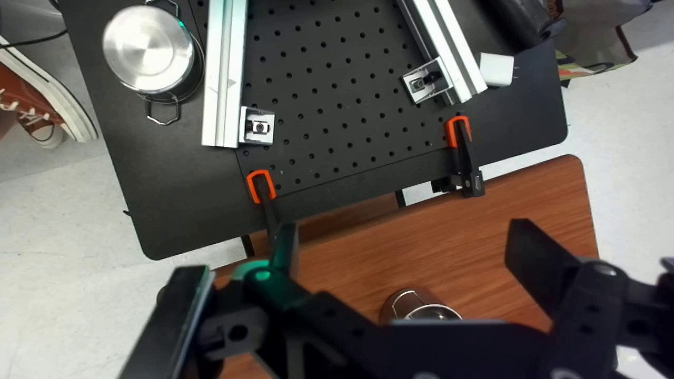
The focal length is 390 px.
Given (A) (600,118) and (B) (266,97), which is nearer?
(B) (266,97)

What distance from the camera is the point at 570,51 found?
94.0 centimetres

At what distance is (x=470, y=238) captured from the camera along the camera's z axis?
1.762 feet

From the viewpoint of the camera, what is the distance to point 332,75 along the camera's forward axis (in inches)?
19.22

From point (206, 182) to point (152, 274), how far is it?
995 mm

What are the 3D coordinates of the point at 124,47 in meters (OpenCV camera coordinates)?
(-0.217, -0.146, 0.392)

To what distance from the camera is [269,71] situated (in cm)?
47.4

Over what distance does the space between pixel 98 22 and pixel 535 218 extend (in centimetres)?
61.0

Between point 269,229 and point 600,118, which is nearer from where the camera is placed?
point 269,229

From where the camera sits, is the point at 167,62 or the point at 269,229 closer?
the point at 167,62

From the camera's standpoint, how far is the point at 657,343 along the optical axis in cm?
10.6

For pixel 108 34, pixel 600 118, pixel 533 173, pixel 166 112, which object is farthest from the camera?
pixel 600 118

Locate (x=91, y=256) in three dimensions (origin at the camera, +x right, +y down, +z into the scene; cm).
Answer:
(-81.0, 21.4, 127.2)

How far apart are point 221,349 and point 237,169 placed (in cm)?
40.0

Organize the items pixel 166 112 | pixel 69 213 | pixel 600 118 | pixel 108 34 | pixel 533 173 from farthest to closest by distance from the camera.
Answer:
pixel 600 118
pixel 69 213
pixel 533 173
pixel 166 112
pixel 108 34

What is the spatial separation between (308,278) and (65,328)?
1.211 metres

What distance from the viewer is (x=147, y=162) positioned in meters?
0.467

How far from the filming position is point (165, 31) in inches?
15.67

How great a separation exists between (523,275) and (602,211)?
173.4 cm

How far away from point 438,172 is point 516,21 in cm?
22.0

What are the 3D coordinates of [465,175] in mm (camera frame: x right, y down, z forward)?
(171, -22, 518)

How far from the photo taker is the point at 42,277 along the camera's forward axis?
1.254 m

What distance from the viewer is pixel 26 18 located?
105.1 cm
